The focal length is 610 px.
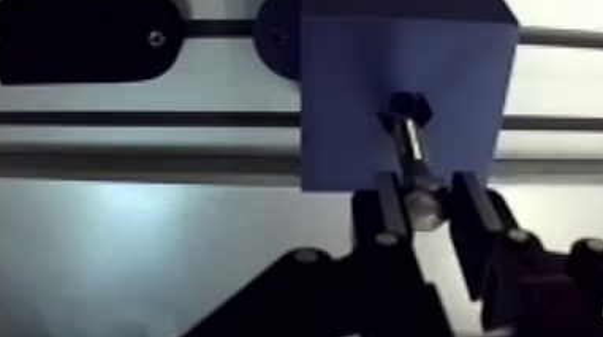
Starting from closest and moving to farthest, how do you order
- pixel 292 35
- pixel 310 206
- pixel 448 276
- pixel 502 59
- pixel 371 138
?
pixel 502 59, pixel 371 138, pixel 292 35, pixel 310 206, pixel 448 276

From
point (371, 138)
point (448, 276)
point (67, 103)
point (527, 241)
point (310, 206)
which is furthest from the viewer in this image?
point (448, 276)

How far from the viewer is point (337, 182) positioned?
0.768ft

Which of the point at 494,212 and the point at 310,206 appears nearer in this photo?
the point at 494,212

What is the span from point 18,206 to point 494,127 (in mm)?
265

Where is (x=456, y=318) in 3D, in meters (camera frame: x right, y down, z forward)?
(0.102, 0.101, 0.386)

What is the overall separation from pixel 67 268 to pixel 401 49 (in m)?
0.263

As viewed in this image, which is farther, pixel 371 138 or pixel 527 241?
pixel 371 138

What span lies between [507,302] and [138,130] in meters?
0.232

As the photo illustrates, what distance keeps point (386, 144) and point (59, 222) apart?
21.0cm

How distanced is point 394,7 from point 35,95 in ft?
0.641

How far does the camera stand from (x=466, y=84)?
0.679ft

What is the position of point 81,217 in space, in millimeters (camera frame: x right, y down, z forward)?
(-126, 29, 331)

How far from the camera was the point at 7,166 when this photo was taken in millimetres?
317

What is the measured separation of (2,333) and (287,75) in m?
0.311

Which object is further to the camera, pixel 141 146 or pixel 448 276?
pixel 448 276

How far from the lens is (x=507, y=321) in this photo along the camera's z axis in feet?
0.404

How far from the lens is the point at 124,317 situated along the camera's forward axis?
1.277 ft

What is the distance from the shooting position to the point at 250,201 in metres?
0.321

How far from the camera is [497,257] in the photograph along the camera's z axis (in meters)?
0.132

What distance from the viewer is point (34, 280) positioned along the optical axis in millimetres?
370

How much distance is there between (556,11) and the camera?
25.9 centimetres

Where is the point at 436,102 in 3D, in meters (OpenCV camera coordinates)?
(0.048, -0.023, 0.212)
